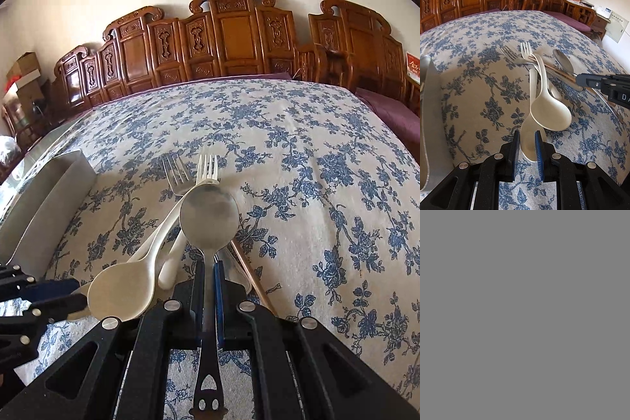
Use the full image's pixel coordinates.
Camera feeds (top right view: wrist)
Operator: Which lies at a shorter distance from the camera: the metal utensil holder @ [428, 98] or pixel [528, 94]?
Robot: metal utensil holder @ [428, 98]
Operator: How far off is the metal fork @ [509, 53] from whoever took this picture? (in cm) Leave out the unit.
Robot: 23.6
Operator: between pixel [529, 71] and the white fork @ [527, 50] which is further from camera
Robot: white fork @ [527, 50]
Operator: Tell me the distance from the viewpoint to the metal spoon @ [562, 60]. (in cm) Leave out the unit.
Robot: 17.0
Operator: Which sits in front relative to the camera, pixel [455, 116] or pixel [580, 44]?
Robot: pixel [455, 116]
Operator: How far away from the viewer does pixel [596, 147] sit? (in cm) Leave out the unit.
Robot: 14.1
Operator: How far off is pixel [537, 119] from whoever took this picture? (in cm) Leave out the unit.
Robot: 14.1
Operator: Using depth, how far is the metal fork @ [509, 53] from pixel [580, 44]? (in cm) Leave out the unit.
Robot: 25.9
